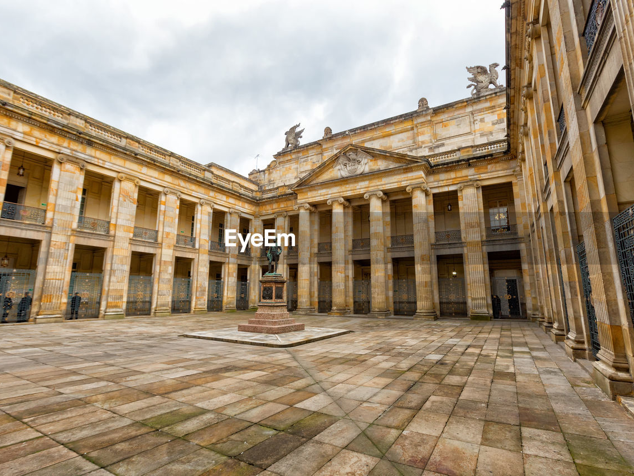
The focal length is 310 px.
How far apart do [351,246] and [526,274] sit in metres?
10.1

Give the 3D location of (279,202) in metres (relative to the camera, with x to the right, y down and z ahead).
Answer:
(-3.11, -2.92, 25.23)

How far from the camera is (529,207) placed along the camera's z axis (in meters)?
13.8

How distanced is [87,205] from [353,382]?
19.7 m

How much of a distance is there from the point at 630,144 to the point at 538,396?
3.93 meters

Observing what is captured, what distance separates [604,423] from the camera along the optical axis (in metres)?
3.38

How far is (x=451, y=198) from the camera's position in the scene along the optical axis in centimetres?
2070

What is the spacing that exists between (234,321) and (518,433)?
13874 millimetres

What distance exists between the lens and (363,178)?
20302mm

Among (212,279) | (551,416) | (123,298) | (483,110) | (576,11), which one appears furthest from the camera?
(212,279)

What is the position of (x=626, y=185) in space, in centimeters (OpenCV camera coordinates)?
(454, -77, 459)

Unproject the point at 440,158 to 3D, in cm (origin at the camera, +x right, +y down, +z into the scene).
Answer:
(774, -497, 1951)

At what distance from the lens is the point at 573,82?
5468mm

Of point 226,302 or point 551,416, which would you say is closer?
point 551,416

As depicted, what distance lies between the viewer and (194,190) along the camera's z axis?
2108cm

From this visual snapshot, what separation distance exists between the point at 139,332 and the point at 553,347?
12739 millimetres

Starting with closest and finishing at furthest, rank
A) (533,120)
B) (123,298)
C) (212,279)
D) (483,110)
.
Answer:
(533,120) → (123,298) → (483,110) → (212,279)

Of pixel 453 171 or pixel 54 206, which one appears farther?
pixel 453 171

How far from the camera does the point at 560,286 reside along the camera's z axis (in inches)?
326

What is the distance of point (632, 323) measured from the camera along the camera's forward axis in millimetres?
4219

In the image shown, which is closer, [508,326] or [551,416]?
[551,416]

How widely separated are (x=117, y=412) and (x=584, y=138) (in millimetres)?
7835

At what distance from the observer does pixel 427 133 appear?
2212 centimetres
